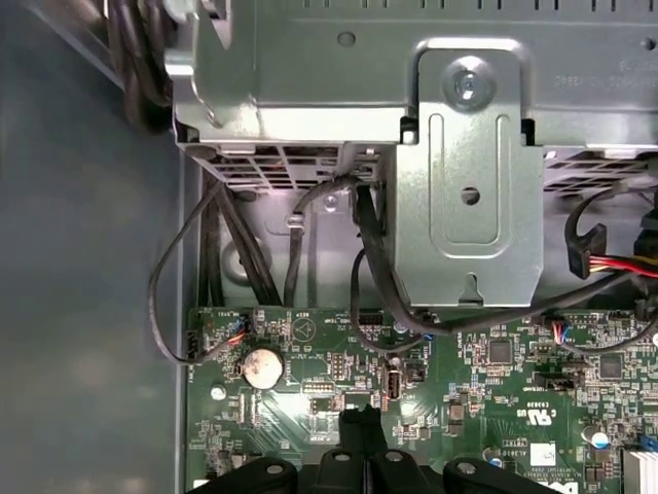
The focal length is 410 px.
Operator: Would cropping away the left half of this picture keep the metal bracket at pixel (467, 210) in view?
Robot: yes
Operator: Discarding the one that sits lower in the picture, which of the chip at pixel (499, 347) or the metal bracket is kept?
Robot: the metal bracket
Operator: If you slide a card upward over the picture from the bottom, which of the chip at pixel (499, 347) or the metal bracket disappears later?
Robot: the metal bracket
